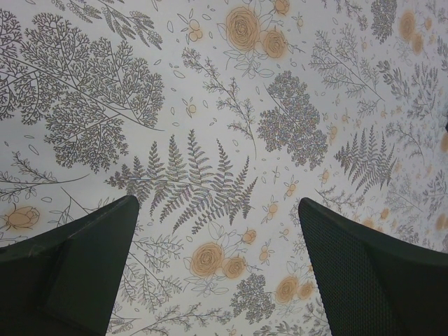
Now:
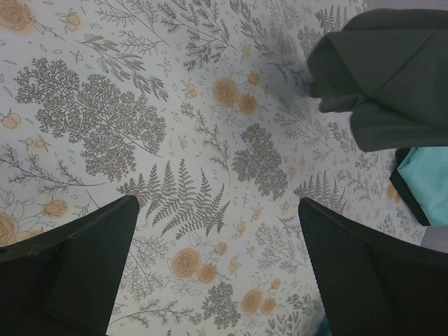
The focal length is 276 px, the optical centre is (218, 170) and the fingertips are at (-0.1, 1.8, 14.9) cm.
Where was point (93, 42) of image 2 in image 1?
out of view
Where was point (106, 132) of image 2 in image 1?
[78, 104]
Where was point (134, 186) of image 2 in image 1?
[129, 175]
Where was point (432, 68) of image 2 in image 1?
out of view
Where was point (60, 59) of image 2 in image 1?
out of view
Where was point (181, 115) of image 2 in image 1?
[184, 68]
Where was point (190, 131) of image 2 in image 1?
[198, 91]
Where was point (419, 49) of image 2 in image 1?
out of view
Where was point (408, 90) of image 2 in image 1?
out of view
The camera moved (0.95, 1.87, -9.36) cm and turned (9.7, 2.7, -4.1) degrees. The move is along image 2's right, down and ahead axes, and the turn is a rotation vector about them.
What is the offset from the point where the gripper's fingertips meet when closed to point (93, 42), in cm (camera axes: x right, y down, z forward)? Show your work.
Same point in image 1: out of view, so can't triangulate
Estimated depth ~ 28.5 cm
Right of the camera ~ -13.1 cm
Down from the camera ~ -13.4 cm
From the fingertips = (right, down, depth) - fingertips = (-13.1, -13.4, 28.5) - (-0.1, 1.8, 14.9) = (-13.0, -15.2, 13.6) cm
If I closed now, would that point be between the fingertips? no
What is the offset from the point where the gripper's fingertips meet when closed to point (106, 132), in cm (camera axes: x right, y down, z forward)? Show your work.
Same point in image 1: (78, 104)
Lens distortion: small
Corrected for the turn = (78, 104) rotated by (-9.7, -2.7, 4.1) degrees = (69, 141)
Parallax in x = 69 - 106 = -37 px
Pixels from centre = 69 - 218 = -149 px
Depth = (focal length * move right - pixels from centre * move ahead) / parallax = (276 * 0.95 - (-149) * (-9.36)) / (-37) = (262.2 - 1394.64) / (-37) = -1132.44 / (-37) = 30.6 cm
Right of the camera = (x - centre x) * depth / focal length = (106 - 218) * 30.6 / 276 = -12.4 cm
Down from the camera = (y - centre y) * depth / focal length = (132 - 170) * 30.6 / 276 = -4.2 cm
From the fingertips = (right, down, depth) - fingertips = (-12.4, -4.2, 30.6) - (-0.1, 1.8, 14.9) = (-12.3, -6.0, 15.7) cm
If I closed now, would that point be between the fingertips? no
